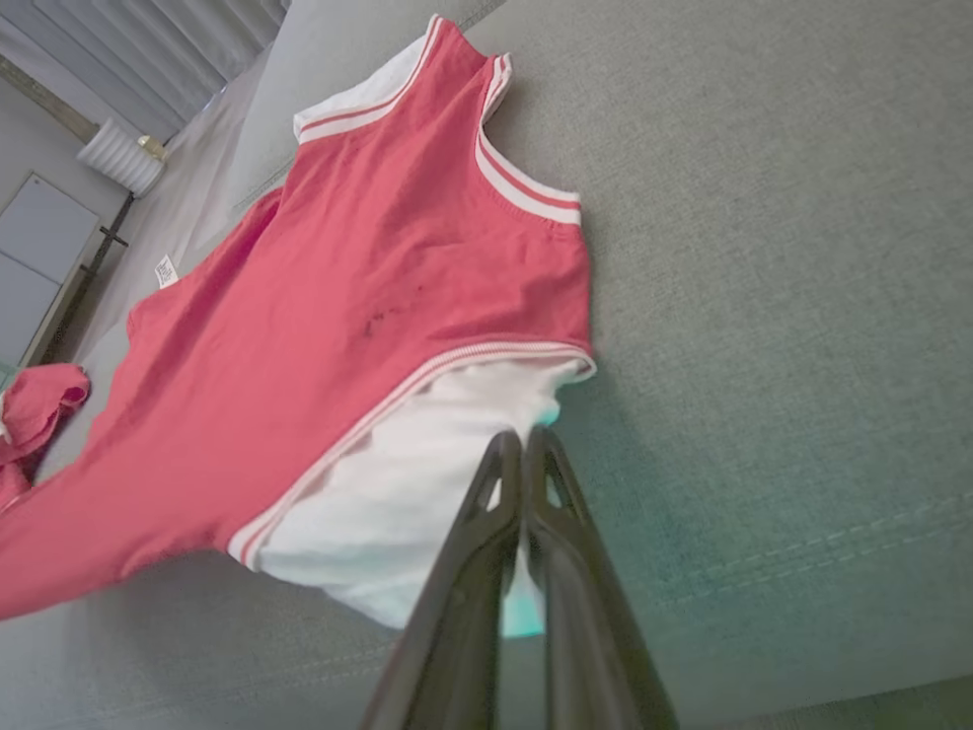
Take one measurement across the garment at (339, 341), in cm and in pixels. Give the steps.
Actual size ≈ 33.7 cm
Opposite edges: (17, 614), (530, 180)
Size in pixels = sqrt((530 - 17)^2 + (614 - 180)^2) = 672 px
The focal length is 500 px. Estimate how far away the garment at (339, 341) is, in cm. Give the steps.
Depth = focal length * actual size / size in pixels = 500 * 33.7 / 672 = 25.1 cm
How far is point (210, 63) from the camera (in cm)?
325.5
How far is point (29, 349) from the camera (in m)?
2.01
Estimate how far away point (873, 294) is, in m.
0.16
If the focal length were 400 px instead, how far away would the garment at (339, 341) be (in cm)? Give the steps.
Depth = focal length * actual size / size in pixels = 400 * 33.7 / 672 = 20.1 cm
